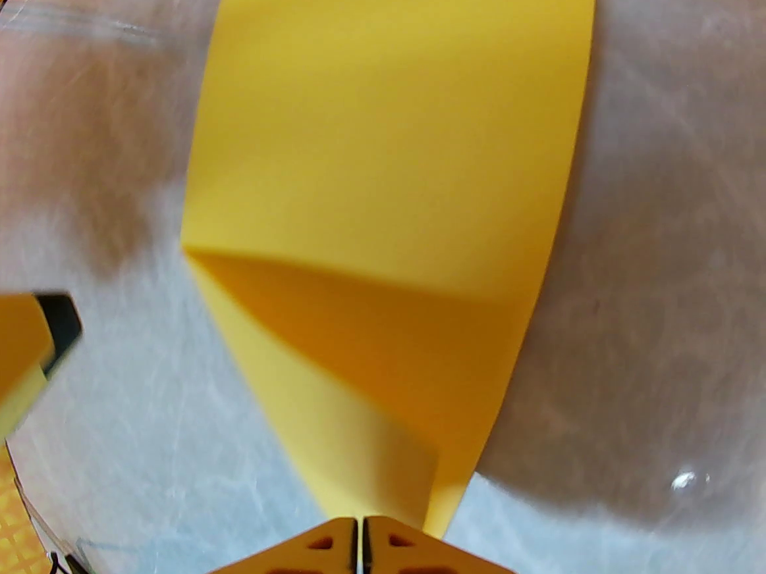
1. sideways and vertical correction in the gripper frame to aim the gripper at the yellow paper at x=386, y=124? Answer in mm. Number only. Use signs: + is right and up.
6, 76
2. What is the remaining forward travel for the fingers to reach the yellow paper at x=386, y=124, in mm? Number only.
49
